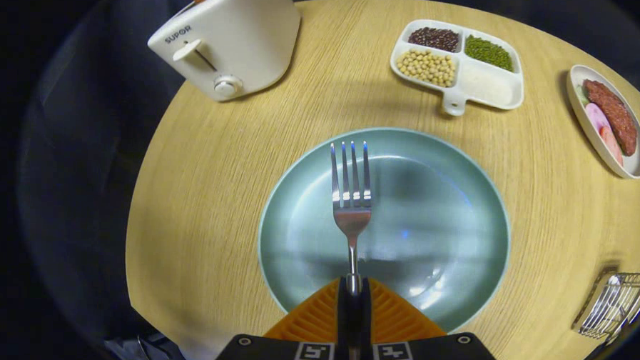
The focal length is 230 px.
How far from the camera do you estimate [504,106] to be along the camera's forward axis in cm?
18.2

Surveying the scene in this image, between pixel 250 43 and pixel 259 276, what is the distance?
286 mm

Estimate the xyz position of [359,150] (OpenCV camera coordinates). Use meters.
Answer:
(0.035, -0.031, 0.205)

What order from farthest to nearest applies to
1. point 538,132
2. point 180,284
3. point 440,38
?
point 180,284
point 440,38
point 538,132

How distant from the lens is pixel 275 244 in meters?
0.205

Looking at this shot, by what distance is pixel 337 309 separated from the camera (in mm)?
100

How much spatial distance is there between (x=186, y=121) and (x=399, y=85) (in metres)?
0.338

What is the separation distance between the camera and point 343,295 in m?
0.115

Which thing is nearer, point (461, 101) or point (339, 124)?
point (461, 101)

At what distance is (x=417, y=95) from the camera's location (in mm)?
234

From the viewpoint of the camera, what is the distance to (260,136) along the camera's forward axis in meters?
0.281

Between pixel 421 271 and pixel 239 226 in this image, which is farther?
pixel 239 226

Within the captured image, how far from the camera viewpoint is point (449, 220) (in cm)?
17.9

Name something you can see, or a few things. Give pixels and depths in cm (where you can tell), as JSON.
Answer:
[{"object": "round wooden table", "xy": [213, 206], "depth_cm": 27.2}, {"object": "pale green plate", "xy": [449, 234], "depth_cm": 17.6}, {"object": "wire cutlery holder", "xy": [613, 303]}, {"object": "fork", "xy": [350, 196]}, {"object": "white toaster", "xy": [228, 38], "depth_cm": 18.3}]

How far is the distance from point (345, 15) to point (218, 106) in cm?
28.9

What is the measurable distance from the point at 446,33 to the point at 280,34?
0.766ft

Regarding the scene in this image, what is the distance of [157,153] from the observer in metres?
0.352

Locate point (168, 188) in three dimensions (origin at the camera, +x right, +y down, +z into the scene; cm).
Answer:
(-24.0, 1.2, 31.3)
